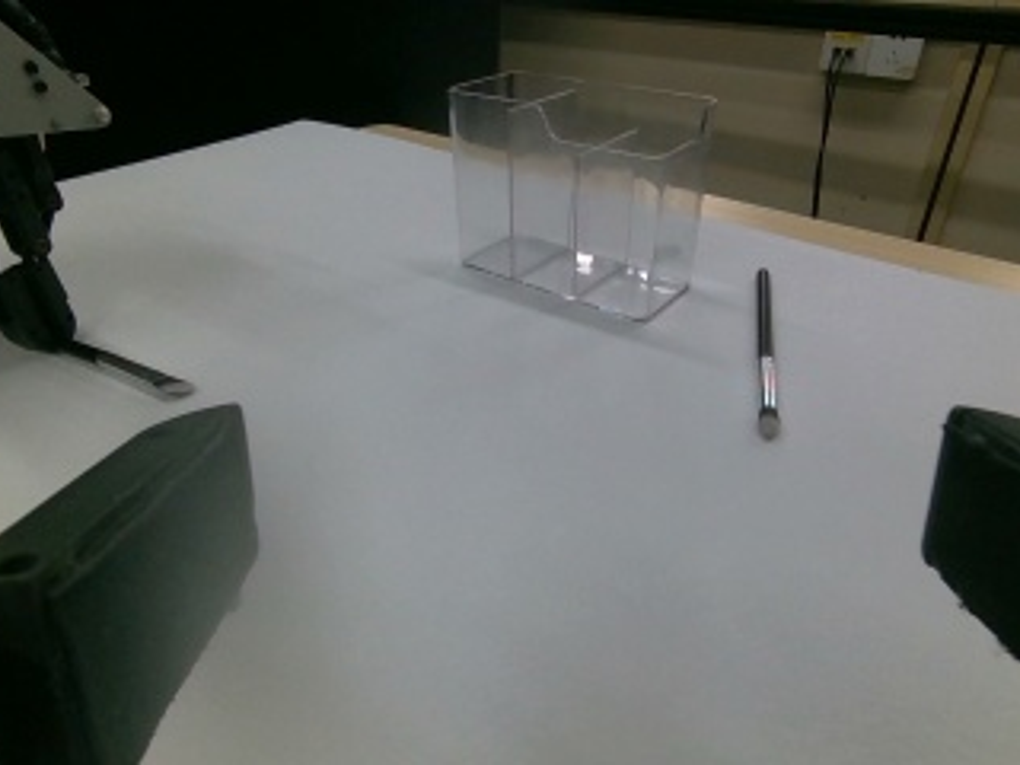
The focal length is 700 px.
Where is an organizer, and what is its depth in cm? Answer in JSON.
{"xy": [578, 151], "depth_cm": 32.7}
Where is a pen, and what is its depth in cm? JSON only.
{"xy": [766, 422], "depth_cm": 28.0}
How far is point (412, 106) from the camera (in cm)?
127.7
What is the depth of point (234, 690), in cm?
19.0
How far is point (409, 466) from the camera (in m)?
0.266
